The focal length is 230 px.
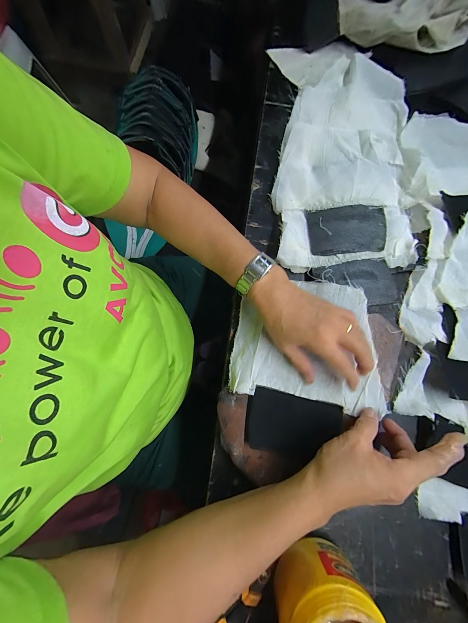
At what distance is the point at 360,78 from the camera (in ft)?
1.303

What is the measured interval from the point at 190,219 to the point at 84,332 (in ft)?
0.577

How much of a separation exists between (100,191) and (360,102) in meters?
0.449

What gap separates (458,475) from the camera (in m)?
0.296

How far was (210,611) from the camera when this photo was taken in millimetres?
193

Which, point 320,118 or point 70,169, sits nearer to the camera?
point 70,169

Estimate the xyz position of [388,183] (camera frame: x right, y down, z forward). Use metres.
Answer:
(0.233, -0.193, 0.351)

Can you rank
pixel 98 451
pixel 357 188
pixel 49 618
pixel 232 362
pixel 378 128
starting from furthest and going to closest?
pixel 378 128 → pixel 357 188 → pixel 232 362 → pixel 98 451 → pixel 49 618

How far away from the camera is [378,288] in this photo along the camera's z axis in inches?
12.49

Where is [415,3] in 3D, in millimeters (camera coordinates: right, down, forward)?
(271, -460, 346)

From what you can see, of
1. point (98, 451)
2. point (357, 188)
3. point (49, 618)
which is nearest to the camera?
point (49, 618)

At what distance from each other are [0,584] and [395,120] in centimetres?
69.1

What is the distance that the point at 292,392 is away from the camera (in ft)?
0.968

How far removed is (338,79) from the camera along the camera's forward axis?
15.60 inches

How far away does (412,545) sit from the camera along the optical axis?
285 millimetres

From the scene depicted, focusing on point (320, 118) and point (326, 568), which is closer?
point (326, 568)

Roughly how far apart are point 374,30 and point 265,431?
637 millimetres

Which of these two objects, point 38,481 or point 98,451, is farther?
point 98,451

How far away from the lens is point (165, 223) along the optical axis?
0.303m

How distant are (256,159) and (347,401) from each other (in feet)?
1.289

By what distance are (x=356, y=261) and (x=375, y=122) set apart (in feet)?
0.828

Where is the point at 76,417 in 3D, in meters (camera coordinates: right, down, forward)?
(-0.123, 0.084, 0.182)

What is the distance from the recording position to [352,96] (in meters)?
0.390
